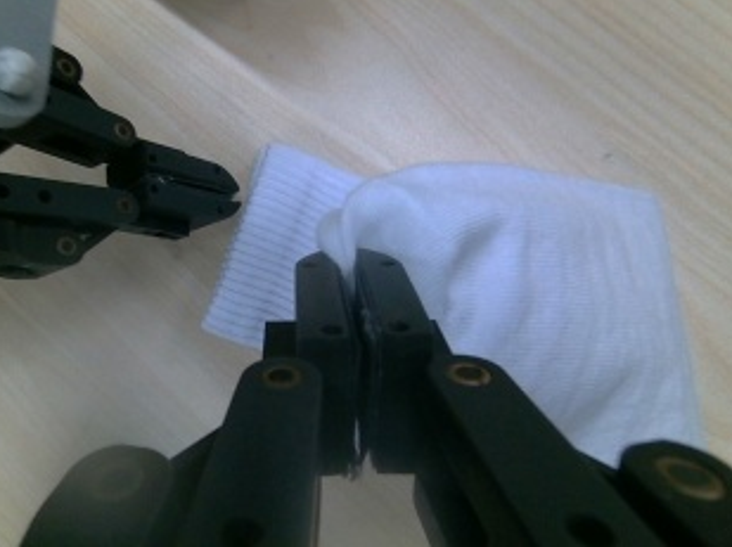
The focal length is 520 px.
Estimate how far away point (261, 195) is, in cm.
18.7
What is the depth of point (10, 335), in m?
0.222
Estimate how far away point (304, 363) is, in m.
0.073
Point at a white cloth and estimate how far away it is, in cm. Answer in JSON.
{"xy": [531, 252], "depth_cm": 15.5}
